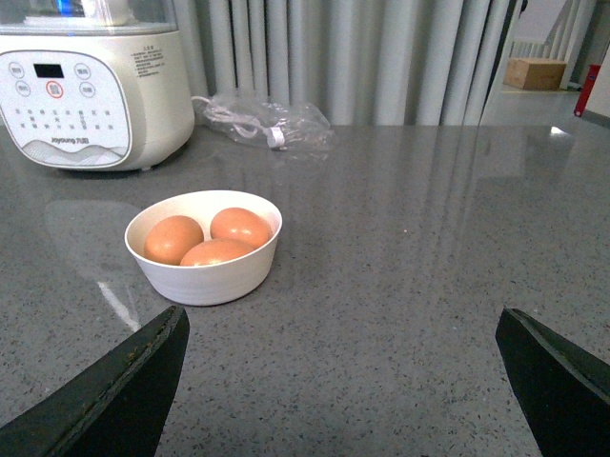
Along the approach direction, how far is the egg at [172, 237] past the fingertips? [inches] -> Approximately 6.7 in.
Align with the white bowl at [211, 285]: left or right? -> Left.
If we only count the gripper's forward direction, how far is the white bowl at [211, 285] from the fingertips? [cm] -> Approximately 12.8 cm.
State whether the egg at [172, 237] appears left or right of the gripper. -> Left.
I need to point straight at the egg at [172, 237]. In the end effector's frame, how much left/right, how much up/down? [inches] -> Left by 4.3 in and down by 3.0 in.
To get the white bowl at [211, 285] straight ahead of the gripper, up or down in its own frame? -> Down.
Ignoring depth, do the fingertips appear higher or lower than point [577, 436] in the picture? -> Higher.
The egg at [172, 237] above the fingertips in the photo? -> Yes.
